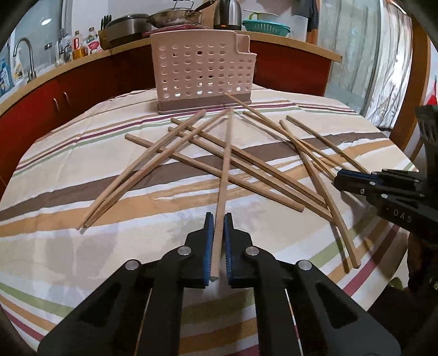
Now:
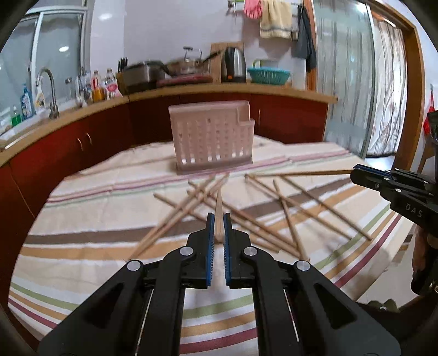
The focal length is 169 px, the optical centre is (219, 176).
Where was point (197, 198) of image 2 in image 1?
[182, 137]
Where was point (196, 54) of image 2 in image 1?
[187, 5]
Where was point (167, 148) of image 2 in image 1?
[149, 94]
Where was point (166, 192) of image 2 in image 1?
[141, 132]
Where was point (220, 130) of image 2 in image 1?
[214, 58]
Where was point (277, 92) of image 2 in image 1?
[276, 42]
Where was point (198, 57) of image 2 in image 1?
[188, 8]
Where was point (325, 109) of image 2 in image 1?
[328, 67]
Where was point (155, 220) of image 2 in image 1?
[125, 167]
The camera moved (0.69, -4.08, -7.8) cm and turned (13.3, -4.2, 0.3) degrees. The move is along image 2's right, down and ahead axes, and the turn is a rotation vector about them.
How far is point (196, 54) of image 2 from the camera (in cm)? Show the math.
In image 1: (187, 5)
Lens distortion: too large to triangulate
Depth by eye ≈ 83.3 cm
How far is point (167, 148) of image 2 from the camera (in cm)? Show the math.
In image 1: (149, 94)
Lens distortion: too large to triangulate
Depth by eye ≈ 55.1 cm
